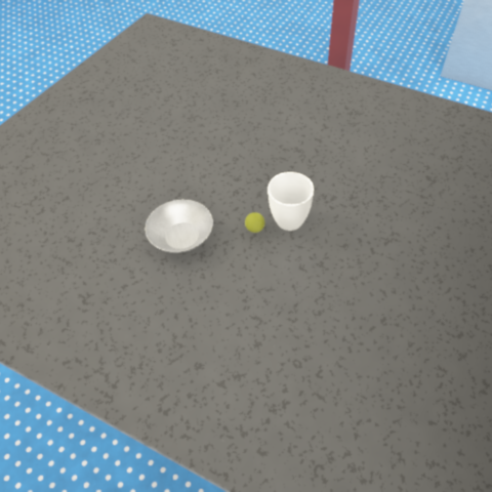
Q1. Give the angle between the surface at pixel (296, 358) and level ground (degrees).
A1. Around 0°.

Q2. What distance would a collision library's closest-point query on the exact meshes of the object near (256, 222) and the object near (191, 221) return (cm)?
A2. Around 6.4 centimetres.

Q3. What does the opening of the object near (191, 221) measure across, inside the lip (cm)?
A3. Around 12.6 centimetres.

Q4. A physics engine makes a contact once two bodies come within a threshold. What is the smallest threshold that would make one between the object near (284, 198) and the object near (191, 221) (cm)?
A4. Around 11.4 centimetres.

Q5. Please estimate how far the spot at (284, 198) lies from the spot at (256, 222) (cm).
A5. Around 8.7 centimetres.

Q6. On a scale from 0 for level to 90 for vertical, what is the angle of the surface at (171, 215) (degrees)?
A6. Around 43°.

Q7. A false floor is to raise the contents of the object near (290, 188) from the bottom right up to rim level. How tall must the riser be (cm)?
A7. Around 9.1 centimetres.

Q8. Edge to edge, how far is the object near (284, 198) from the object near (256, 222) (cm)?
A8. Around 1.8 centimetres.

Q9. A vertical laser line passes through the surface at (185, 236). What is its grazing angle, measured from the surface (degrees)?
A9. Around 90°.

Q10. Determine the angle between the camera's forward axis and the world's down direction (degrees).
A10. Around 36°.

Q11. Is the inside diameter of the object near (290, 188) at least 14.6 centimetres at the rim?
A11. No.

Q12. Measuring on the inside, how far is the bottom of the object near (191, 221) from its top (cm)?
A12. Around 3.4 centimetres.

